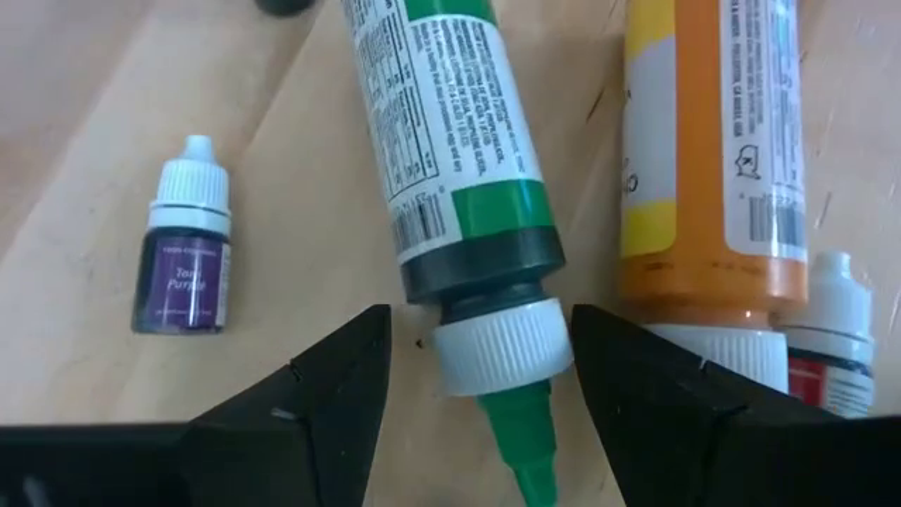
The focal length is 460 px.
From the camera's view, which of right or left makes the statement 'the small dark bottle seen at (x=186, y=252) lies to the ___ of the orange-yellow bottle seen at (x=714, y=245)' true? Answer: left
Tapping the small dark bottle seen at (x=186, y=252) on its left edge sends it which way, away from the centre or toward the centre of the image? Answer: toward the centre
